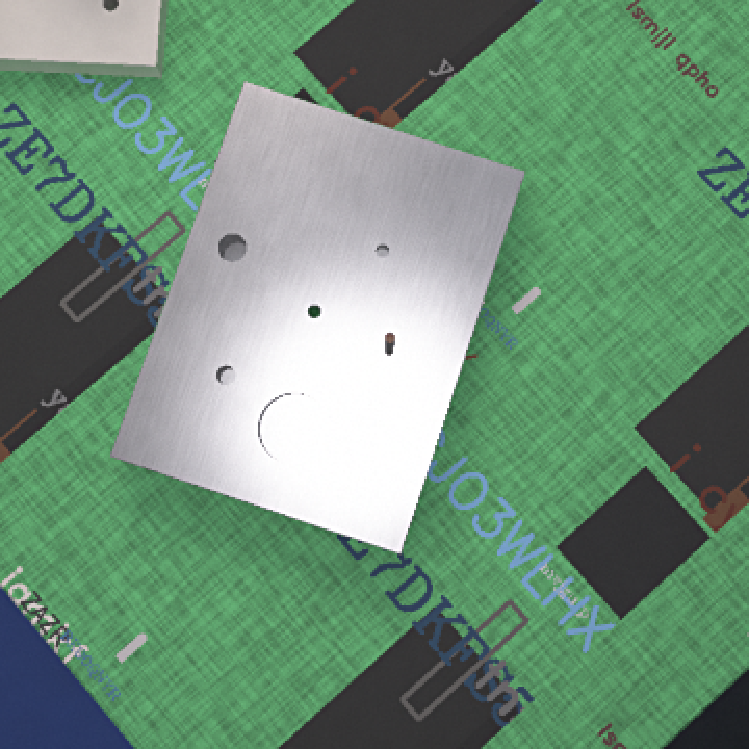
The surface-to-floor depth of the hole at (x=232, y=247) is 20 millimetres.
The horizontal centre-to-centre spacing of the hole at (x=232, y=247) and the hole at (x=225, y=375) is 64 millimetres.
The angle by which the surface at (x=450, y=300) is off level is 0°.
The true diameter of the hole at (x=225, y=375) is 10 millimetres.
